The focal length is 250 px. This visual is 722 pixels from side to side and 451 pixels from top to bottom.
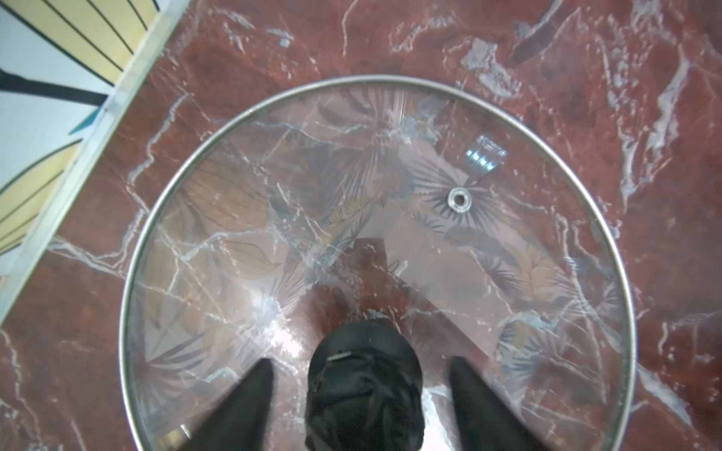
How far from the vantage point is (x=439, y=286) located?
0.123 meters

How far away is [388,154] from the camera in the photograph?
0.402 ft

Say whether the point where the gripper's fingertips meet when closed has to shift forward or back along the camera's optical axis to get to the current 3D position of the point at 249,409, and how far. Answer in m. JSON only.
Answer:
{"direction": "back", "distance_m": 0.023}

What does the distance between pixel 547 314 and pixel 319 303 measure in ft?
0.364

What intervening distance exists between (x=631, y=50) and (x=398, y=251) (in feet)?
0.461

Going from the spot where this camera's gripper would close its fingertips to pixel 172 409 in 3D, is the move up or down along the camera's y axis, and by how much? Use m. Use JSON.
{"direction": "down", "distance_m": 0.038}

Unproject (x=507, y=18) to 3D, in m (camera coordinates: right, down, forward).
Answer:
(0.070, -0.092, 0.120)

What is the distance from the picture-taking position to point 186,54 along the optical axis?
126mm

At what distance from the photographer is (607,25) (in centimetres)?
11.8

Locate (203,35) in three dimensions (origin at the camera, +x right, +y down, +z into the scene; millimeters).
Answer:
(-78, -88, 125)

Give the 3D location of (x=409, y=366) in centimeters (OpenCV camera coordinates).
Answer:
(1.7, 4.7, 8.9)

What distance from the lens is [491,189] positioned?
0.398 feet

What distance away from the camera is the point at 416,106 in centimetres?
12.2

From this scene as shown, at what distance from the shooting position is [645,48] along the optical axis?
11.8 centimetres

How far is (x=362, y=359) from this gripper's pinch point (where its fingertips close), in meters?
0.017

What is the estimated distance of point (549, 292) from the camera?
12.1 centimetres

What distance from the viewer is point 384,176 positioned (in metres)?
0.123

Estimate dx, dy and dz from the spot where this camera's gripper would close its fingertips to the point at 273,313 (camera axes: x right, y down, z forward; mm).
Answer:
(-43, -9, 30)

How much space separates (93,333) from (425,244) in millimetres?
175

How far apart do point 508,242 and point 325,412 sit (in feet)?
0.341

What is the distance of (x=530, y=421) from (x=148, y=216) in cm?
21.1

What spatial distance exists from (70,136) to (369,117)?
0.204 m
